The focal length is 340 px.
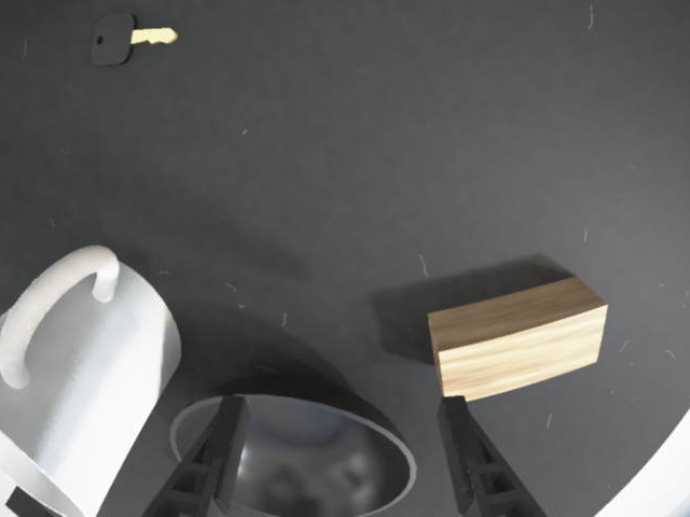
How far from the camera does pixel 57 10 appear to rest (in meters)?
0.095

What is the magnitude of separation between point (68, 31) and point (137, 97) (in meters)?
0.062

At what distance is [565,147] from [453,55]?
0.061m

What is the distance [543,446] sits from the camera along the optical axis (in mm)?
201

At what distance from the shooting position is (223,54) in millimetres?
111

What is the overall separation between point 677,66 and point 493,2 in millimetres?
109

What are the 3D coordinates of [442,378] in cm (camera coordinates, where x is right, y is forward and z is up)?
(4.1, 13.5, -5.0)

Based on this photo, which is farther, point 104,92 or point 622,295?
point 622,295

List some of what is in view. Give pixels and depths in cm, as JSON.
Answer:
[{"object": "mug", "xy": [66, 379], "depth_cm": 9.0}, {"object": "bowl", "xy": [306, 448], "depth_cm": 19.5}, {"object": "block", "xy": [516, 338], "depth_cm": 12.5}, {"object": "key", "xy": [123, 39], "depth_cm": 10.3}]

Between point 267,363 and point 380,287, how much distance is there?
73 mm

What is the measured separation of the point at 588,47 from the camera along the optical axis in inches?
3.93

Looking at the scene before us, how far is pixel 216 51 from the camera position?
11.0 cm

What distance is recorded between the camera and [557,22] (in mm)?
97

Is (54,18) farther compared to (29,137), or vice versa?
(29,137)

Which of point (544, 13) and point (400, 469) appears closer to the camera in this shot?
point (544, 13)

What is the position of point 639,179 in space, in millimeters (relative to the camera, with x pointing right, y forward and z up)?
(143, 121, 38)

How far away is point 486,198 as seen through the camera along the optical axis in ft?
0.429

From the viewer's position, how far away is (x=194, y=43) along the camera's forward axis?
4.28 inches
